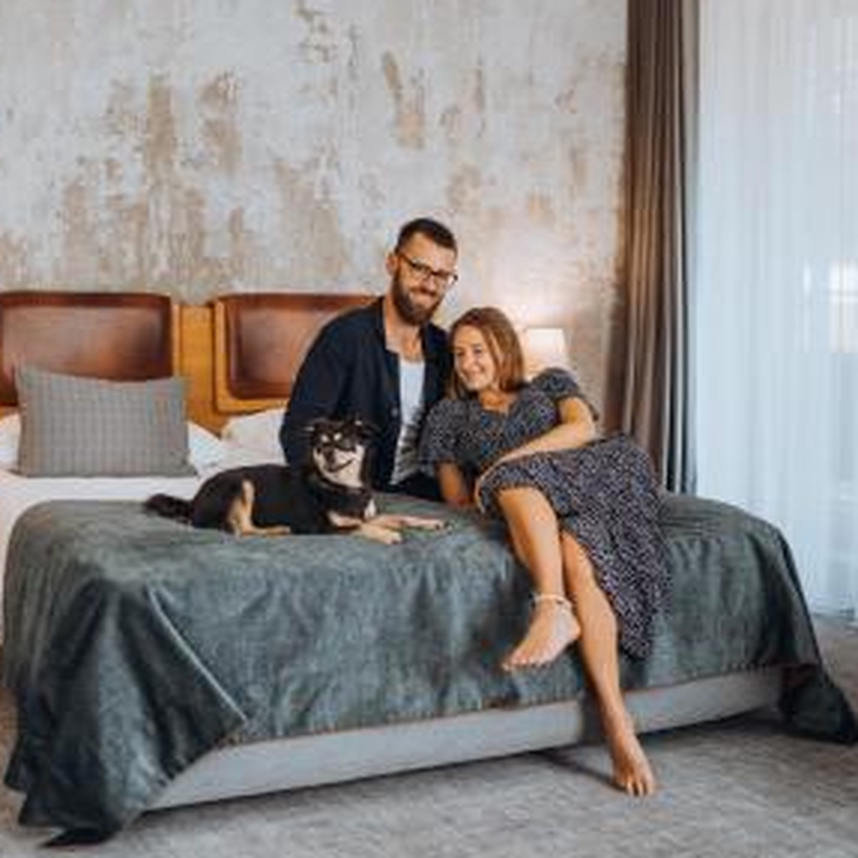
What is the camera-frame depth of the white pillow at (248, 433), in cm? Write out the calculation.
Edges: (220, 437), (280, 437)
Actual span across the view ~ 21.3 cm
Span in pixels = 280 - 220 = 60 px
Focal length ~ 1360 px
Depth = focal length * actual span / span in pixels = 1360 * 21.3 / 60 = 482.8 cm
